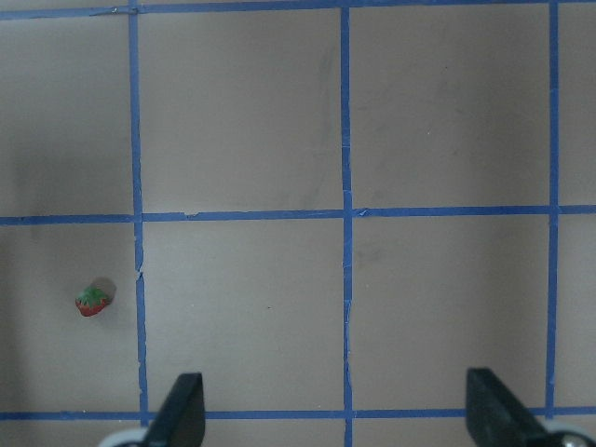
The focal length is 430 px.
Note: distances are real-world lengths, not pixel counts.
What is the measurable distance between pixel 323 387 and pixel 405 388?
97 millimetres

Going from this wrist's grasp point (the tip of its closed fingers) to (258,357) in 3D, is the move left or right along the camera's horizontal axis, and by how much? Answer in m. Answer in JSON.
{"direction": "left", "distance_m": 0.061}

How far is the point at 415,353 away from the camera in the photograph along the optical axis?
50.8cm

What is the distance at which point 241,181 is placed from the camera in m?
0.50

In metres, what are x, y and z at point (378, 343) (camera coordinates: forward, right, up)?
(0.509, 0.093, -0.139)

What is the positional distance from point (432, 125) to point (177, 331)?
38.2 centimetres

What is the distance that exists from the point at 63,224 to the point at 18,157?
94mm

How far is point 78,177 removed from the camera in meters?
0.50

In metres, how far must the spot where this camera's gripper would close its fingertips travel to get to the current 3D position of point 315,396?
0.38

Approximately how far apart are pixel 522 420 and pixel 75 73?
0.55 m

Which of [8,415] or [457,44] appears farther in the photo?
[8,415]

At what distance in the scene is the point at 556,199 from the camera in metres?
0.50

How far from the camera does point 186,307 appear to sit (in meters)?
0.51

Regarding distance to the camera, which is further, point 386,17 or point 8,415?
point 8,415

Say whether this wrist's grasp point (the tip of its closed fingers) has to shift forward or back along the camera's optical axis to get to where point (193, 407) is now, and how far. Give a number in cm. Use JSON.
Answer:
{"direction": "back", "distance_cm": 2.9}

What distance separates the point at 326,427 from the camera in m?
0.52

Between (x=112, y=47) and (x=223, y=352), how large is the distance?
0.38 meters

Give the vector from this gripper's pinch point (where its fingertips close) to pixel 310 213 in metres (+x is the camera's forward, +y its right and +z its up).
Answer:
(0.342, 0.001, 0.071)

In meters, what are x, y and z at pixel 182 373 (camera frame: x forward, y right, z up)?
(0.515, -0.140, -0.178)

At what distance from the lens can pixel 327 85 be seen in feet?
1.62

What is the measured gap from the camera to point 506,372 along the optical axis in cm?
50.8

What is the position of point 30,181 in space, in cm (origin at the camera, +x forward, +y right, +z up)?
(50.5, -31.5, 5.1)

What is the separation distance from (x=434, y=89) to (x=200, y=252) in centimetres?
32.8

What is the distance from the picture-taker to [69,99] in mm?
500
